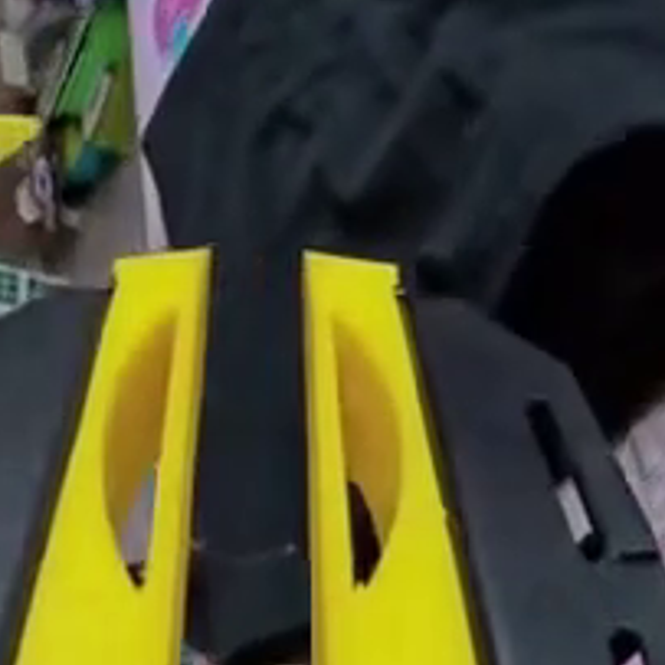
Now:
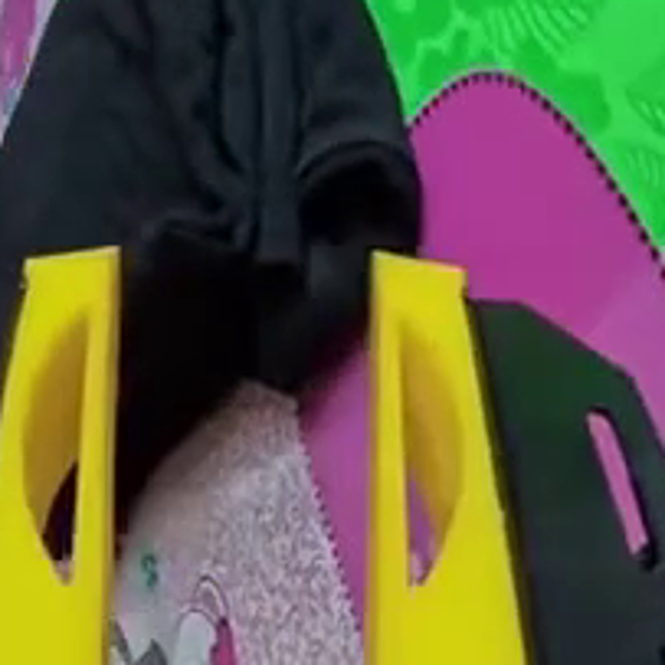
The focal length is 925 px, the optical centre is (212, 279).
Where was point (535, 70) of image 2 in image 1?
out of view
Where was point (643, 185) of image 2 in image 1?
out of view
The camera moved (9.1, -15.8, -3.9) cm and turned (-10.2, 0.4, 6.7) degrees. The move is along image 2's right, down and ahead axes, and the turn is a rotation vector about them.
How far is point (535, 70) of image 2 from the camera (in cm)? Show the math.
In image 1: out of view, so can't triangulate
Depth ~ 17.5 cm
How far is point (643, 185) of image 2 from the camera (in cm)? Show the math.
In image 1: out of view, so can't triangulate
Depth ~ 15.0 cm
